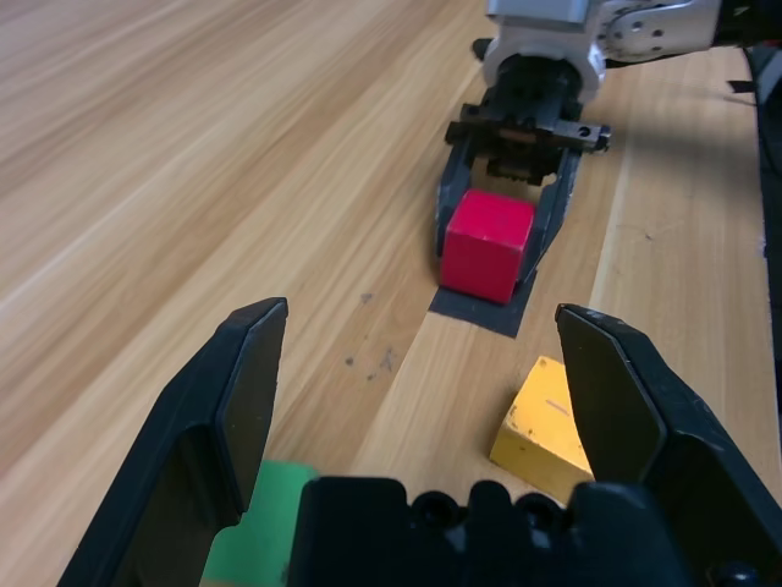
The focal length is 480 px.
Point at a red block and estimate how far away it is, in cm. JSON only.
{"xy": [486, 243], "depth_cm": 24.1}
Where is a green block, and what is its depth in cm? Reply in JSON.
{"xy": [252, 538], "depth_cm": 15.4}
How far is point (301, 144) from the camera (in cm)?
37.4
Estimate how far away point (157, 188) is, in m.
0.342
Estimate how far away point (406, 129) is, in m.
0.386
